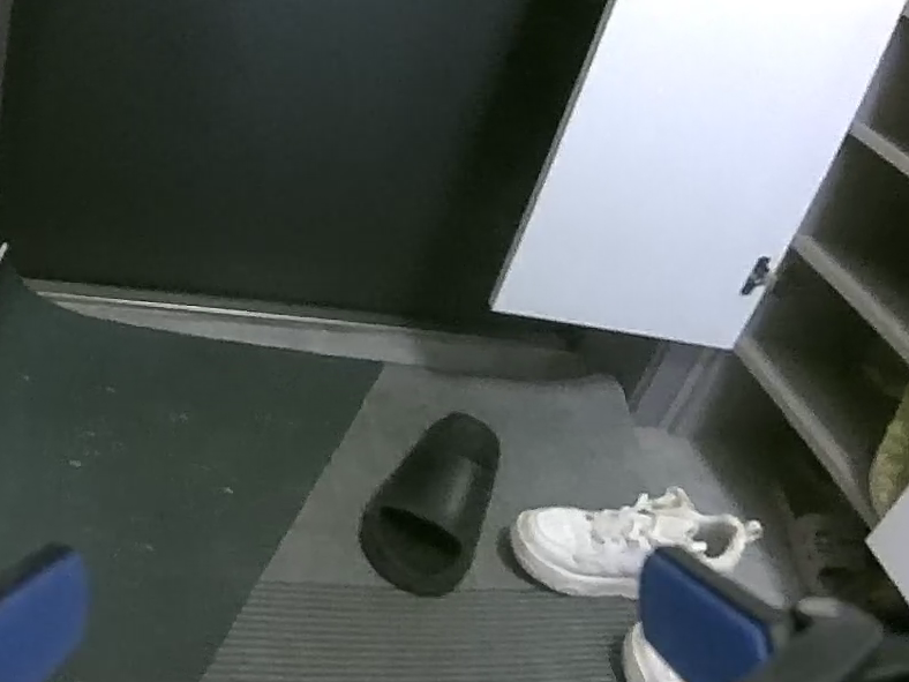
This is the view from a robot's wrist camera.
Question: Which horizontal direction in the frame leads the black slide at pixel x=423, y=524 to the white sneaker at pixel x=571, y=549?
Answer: right

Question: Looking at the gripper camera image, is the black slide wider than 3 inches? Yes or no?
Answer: Yes

